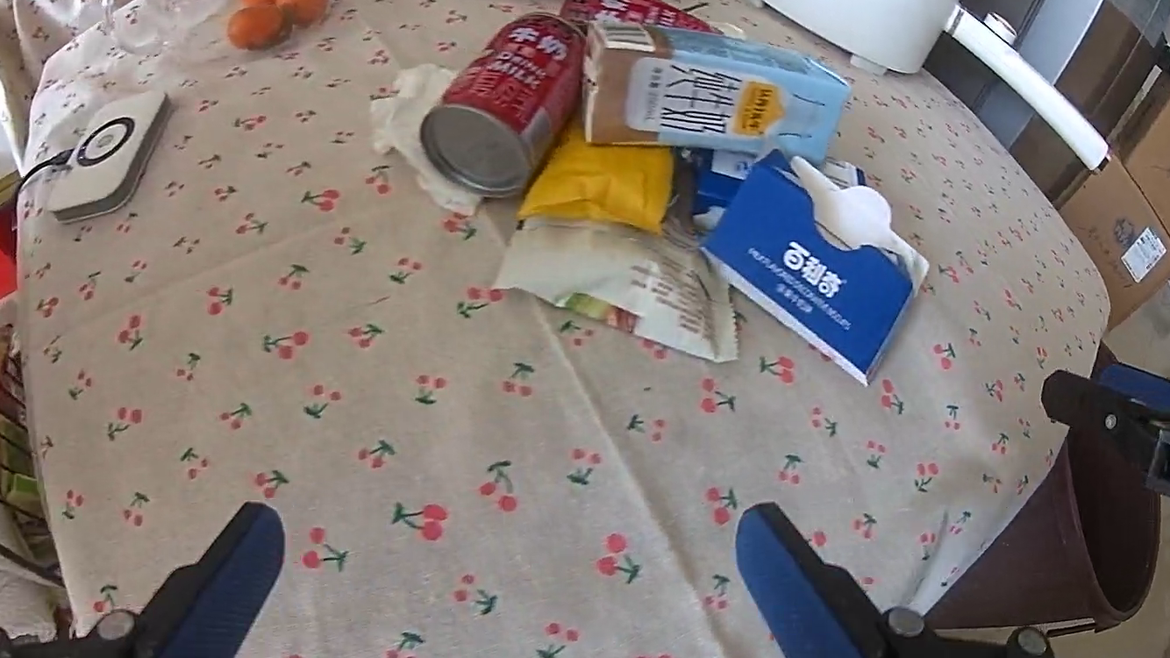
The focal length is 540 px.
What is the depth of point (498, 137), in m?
0.20
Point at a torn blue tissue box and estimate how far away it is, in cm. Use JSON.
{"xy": [840, 297], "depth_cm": 19.0}
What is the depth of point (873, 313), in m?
0.19
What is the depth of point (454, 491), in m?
0.18
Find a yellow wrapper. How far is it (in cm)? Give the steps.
Position in the image: (582, 183)
Edge pixels: (542, 169), (671, 183)
Apparent size = √((671 - 542)² + (183 - 169)²) = 130 px
Real size ≈ 5.3 cm
Distance from the camera = focal length · real size / apparent size = 540 · 5.3 / 130 = 22.0 cm
